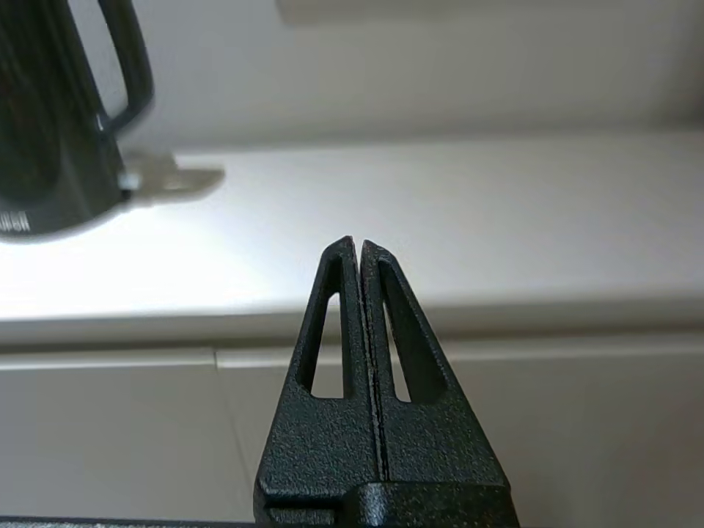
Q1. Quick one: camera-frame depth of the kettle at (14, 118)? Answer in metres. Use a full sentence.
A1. The distance between the lens and the kettle at (14, 118) is 0.353 m.

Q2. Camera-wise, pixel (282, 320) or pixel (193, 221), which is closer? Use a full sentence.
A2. Of the two, pixel (282, 320) and pixel (193, 221), the one nearest the camera is pixel (282, 320).

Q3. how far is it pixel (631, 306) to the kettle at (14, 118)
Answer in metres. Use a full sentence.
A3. Pixel (631, 306) and the kettle at (14, 118) sit about 0.478 m from each other.

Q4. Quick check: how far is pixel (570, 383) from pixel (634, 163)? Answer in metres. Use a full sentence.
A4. Measured point to point, pixel (570, 383) and pixel (634, 163) are 0.233 m apart.

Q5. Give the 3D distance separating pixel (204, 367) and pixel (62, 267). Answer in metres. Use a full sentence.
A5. distance from pixel (204, 367) to pixel (62, 267) is roughly 0.140 m

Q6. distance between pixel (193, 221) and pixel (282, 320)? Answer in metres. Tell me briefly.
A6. Straight-line distance, pixel (193, 221) to pixel (282, 320): 0.139 m.

